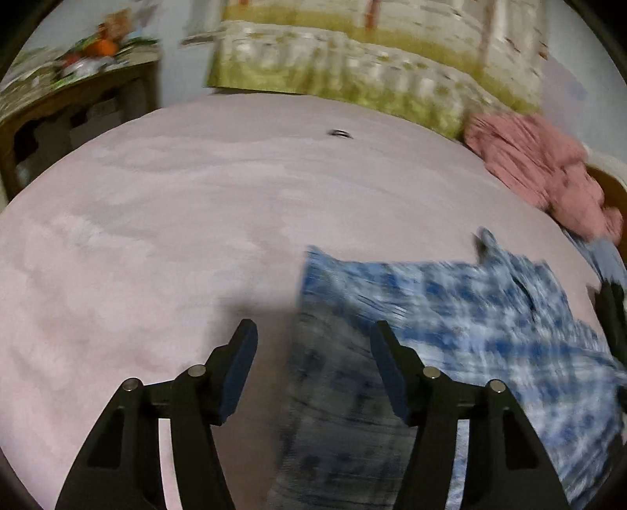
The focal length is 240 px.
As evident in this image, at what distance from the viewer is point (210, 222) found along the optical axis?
0.214 meters

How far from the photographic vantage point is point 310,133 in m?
0.461

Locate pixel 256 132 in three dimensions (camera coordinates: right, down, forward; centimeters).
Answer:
(-11.1, -25.7, 42.3)

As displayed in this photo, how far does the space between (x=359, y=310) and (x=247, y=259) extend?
0.094m

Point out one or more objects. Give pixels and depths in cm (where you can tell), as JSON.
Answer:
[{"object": "pale pink bed sheet", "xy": [165, 220], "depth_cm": 20.4}, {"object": "dark wooden side table", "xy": [72, 95]}, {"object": "curtain", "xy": [345, 71], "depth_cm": 75.5}, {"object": "crumpled pink garment", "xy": [537, 169]}]

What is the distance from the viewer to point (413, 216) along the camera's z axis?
291 mm

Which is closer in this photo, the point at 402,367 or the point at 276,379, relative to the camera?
the point at 402,367

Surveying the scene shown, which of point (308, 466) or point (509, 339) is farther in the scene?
point (509, 339)

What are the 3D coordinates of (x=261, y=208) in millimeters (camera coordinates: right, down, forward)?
(-53, -56, 245)

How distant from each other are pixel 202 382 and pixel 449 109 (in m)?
1.121

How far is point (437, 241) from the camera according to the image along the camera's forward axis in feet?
0.859

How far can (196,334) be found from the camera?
0.440 ft

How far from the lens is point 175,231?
0.640ft

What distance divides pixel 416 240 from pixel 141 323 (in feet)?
0.898

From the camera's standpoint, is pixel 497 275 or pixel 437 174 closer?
pixel 497 275

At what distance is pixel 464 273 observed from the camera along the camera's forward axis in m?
0.226

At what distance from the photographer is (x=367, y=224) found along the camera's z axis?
257 mm

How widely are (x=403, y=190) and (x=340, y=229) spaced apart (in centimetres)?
16.5
